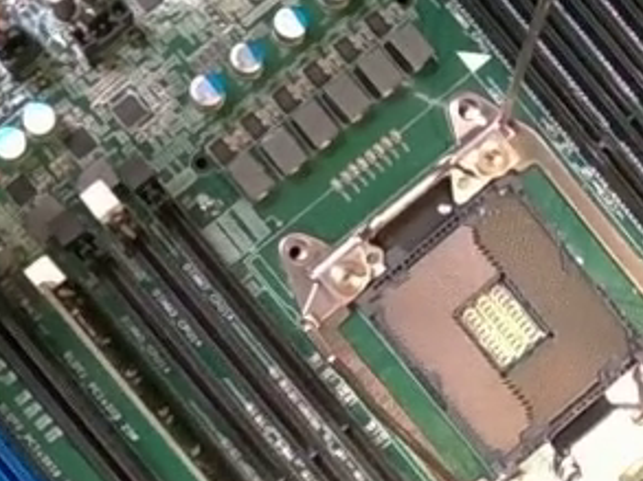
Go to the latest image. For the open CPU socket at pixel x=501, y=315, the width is 9.1 cm.
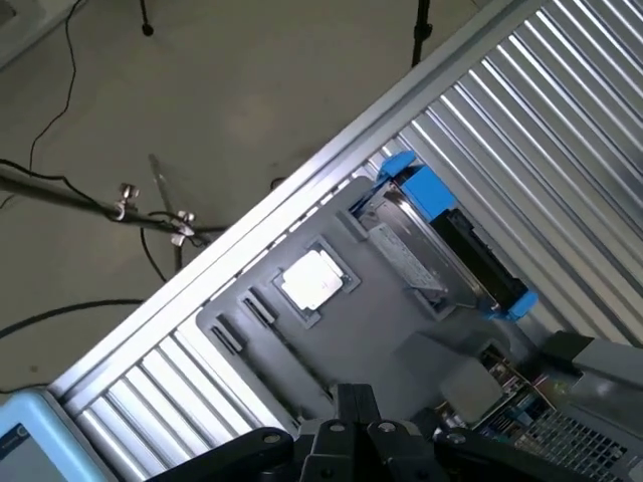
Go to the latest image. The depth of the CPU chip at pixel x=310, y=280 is 34.8 cm.
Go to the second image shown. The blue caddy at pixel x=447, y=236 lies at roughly 21.8 cm from the camera.
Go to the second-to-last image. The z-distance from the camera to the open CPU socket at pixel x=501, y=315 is 21.9 cm.
